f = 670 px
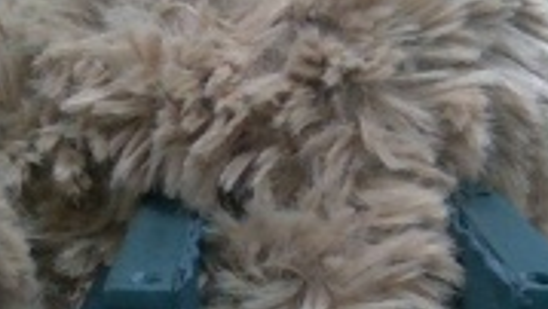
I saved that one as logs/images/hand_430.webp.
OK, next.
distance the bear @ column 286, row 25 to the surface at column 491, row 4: 2.9 cm.
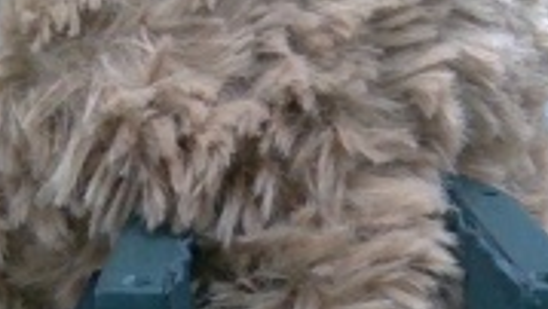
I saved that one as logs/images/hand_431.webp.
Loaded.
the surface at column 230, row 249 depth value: 8.4 cm.
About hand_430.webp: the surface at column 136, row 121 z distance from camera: 8.8 cm.
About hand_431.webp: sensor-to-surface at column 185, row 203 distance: 8.4 cm.
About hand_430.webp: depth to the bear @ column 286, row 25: 8.9 cm.
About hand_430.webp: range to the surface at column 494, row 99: 9.1 cm.
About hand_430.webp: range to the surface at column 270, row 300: 8.2 cm.
